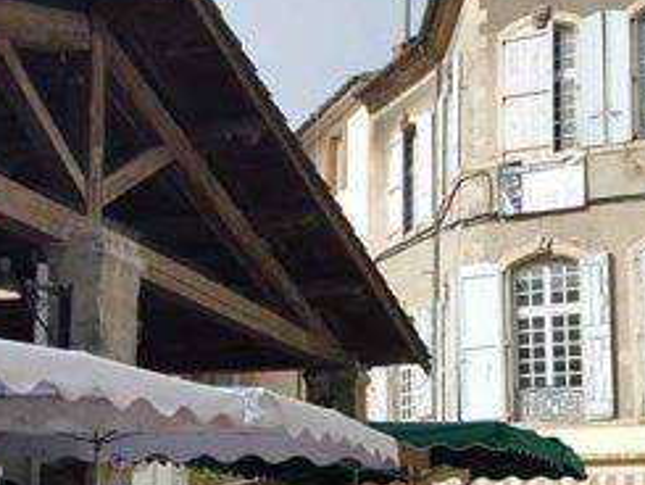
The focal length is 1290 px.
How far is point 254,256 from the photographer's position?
33.8ft

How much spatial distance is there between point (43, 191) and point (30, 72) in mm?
817

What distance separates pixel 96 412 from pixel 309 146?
67.7 ft

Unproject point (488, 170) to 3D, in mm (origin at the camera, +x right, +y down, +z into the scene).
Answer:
(2490, -1077, 19762)

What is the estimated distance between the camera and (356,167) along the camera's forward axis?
24.3 meters

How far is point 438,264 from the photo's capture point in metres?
20.7

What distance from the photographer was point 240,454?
830 cm

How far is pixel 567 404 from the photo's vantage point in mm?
18824

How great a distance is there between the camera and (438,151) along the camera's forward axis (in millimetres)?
21358

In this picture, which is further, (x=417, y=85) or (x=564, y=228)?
(x=417, y=85)

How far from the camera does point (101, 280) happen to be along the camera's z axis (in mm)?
7626

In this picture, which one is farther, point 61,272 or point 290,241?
point 290,241

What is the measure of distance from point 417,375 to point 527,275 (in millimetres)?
2989

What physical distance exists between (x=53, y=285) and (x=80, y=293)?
0.18 metres

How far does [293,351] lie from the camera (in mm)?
11735

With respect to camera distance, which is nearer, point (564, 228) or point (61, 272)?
point (61, 272)

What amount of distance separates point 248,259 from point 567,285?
9.87m

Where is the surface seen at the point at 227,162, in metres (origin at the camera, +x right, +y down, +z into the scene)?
(-0.73, -0.61, 9.90)

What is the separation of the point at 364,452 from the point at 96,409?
215 cm

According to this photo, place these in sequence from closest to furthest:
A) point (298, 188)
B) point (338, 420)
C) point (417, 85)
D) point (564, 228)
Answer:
point (338, 420), point (298, 188), point (564, 228), point (417, 85)

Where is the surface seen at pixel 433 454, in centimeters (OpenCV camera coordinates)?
(91, 175, 1061)

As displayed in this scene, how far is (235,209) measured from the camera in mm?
10033

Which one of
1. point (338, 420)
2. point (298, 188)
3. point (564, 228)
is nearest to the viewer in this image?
point (338, 420)
